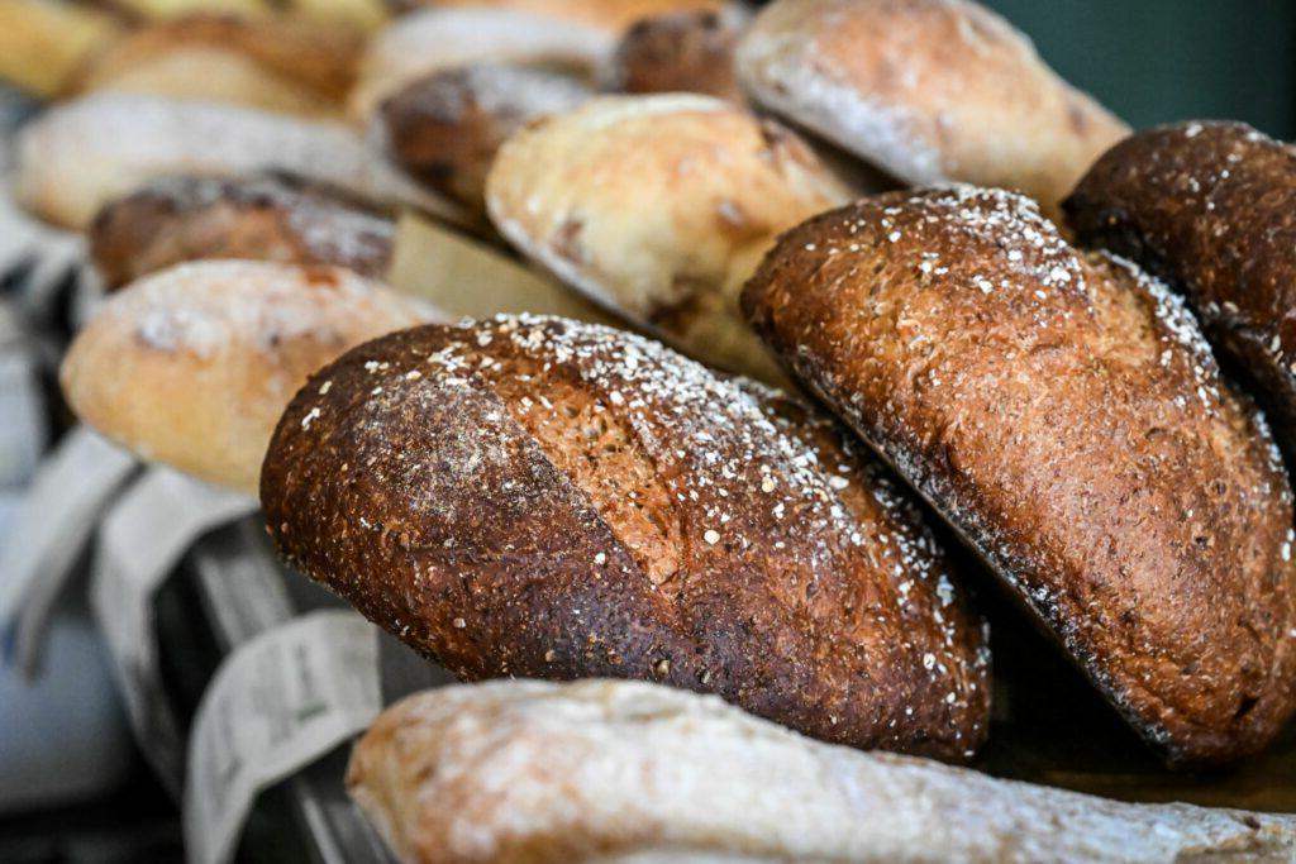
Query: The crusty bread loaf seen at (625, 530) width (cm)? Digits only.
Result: 9.9
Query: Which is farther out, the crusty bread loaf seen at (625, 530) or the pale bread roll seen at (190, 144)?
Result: pale bread roll
